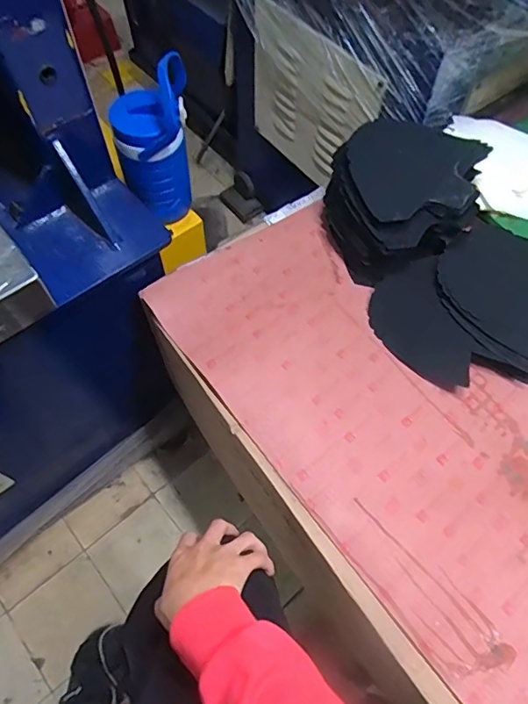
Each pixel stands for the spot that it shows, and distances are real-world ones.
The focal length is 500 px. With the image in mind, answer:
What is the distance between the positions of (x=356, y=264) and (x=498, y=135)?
41.7 cm

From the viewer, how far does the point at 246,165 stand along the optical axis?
1.61 metres

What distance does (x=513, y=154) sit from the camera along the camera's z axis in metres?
0.91

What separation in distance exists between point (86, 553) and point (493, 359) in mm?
977

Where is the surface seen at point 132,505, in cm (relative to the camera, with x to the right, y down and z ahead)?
(-31.9, 37.3, 122.0)

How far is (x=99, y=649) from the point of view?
104.4 cm

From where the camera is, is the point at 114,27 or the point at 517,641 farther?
the point at 114,27

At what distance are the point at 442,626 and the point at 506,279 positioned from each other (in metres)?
0.50

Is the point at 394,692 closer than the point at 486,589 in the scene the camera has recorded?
No

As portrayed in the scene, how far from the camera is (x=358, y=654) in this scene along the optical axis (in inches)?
42.74

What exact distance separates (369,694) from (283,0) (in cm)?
148.3

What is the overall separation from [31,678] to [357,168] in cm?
119.4

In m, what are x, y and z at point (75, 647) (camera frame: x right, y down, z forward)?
(-0.408, 0.641, 1.088)

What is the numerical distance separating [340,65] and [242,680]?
1085 millimetres

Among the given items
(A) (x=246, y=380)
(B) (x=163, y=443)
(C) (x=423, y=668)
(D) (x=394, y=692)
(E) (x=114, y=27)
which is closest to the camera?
(C) (x=423, y=668)

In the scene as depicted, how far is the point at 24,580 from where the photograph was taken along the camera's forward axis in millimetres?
1130

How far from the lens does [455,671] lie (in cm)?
56.8

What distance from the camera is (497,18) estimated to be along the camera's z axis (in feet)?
2.65

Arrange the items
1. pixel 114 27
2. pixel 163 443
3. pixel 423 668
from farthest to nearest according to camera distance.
pixel 114 27 > pixel 163 443 > pixel 423 668

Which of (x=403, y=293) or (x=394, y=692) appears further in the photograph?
(x=394, y=692)

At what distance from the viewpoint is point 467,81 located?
3.062 feet

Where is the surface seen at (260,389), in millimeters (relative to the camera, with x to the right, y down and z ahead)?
(-4, 54, 728)

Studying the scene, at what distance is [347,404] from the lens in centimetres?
72.6
